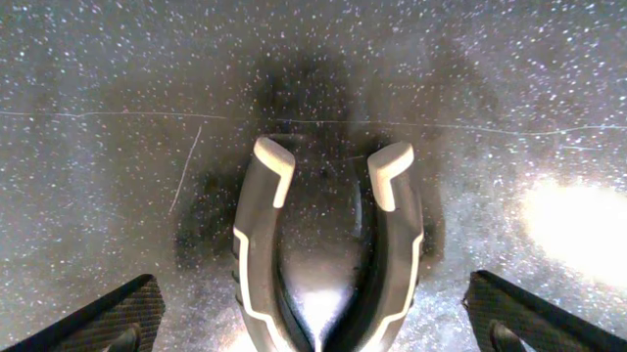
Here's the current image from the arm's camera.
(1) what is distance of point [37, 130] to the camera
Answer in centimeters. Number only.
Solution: 9.1
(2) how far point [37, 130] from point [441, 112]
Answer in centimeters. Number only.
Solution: 11.9
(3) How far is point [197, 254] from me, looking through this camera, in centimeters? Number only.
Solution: 10.5
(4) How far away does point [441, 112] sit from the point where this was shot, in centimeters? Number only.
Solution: 9.7
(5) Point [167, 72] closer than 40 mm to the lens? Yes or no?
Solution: No.
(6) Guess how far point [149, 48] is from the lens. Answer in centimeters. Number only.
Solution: 8.7
